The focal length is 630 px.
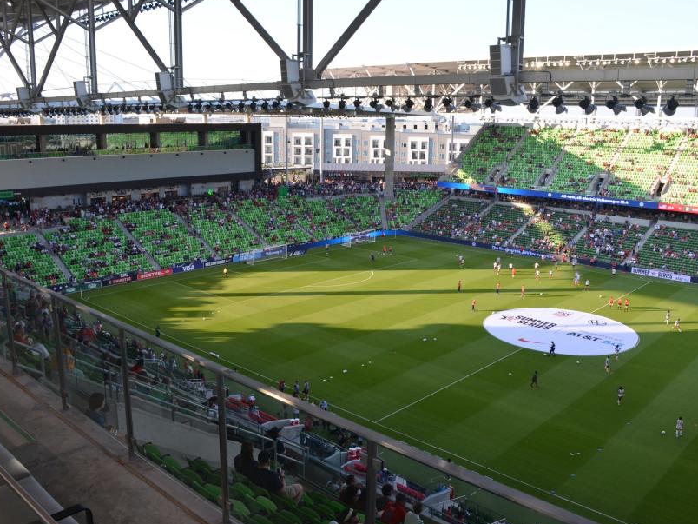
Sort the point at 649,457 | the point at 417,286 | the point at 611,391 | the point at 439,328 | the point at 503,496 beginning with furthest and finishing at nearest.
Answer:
the point at 417,286 → the point at 439,328 → the point at 611,391 → the point at 649,457 → the point at 503,496

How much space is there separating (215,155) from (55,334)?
52969 mm

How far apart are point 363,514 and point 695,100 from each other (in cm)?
1809

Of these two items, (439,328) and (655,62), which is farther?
(655,62)

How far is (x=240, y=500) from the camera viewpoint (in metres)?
5.52

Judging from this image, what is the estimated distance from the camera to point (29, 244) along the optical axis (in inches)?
1641

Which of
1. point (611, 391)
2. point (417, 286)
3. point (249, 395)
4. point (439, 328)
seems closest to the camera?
point (249, 395)

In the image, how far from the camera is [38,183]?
46.8m

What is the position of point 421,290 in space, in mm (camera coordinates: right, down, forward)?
(4806, 1903, 42067)

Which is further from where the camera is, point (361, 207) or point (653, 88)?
point (361, 207)

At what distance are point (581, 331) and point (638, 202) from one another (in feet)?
77.2

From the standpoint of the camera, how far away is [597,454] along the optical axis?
21.6 m

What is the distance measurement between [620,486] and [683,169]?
142ft

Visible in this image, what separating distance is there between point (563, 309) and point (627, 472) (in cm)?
1874

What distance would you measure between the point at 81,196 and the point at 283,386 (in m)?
33.0

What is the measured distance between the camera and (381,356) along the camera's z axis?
2987cm

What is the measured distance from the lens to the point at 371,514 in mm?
4667

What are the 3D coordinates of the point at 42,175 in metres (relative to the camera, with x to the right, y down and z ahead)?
(-22.90, -6.41, 46.92)

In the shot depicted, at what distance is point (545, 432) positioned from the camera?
22931 mm

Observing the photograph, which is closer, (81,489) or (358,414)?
(81,489)

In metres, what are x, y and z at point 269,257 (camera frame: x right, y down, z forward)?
(-6.29, -0.34, 49.98)

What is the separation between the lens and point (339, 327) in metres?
34.1

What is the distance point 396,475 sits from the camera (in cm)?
547
